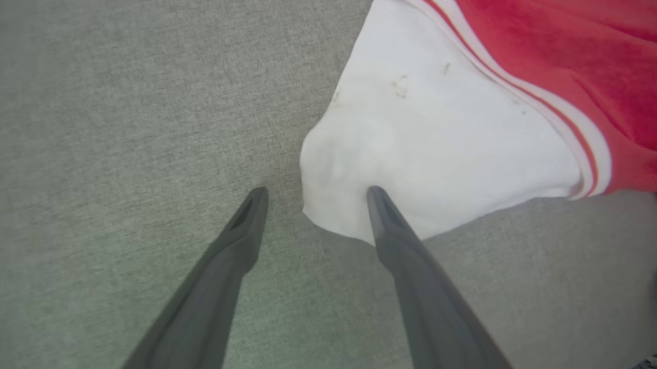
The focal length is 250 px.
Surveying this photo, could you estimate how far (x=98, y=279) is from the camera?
4.17 inches

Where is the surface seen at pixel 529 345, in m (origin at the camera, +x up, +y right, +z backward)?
(-0.090, 0.108, -0.126)

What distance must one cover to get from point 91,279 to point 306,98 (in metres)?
0.127

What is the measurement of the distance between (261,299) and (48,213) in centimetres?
10.5

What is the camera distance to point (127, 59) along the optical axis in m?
0.118

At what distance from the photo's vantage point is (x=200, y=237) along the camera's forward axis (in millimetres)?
111

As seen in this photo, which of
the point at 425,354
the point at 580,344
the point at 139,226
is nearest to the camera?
the point at 425,354

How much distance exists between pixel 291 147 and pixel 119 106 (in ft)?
0.273

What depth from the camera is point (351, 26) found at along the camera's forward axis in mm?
127

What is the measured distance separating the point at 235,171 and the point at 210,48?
6.3 cm

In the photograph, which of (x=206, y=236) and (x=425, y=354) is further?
(x=206, y=236)

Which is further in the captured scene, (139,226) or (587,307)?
(587,307)

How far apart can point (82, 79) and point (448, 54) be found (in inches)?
6.98

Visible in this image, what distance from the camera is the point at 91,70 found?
0.382ft

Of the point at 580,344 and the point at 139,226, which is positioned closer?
the point at 139,226

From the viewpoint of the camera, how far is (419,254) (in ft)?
0.236

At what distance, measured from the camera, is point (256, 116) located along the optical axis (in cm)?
11.8

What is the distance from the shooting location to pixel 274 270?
0.370 ft

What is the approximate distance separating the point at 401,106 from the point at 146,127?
0.118 meters

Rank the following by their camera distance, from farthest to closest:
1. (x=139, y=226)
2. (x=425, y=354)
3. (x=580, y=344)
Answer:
(x=580, y=344) > (x=139, y=226) > (x=425, y=354)

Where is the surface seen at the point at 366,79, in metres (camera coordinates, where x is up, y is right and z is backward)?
(0.048, 0.019, -0.122)

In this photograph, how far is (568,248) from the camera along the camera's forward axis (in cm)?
12.9

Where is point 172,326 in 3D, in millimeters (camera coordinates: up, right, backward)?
(-33, -34, -54)
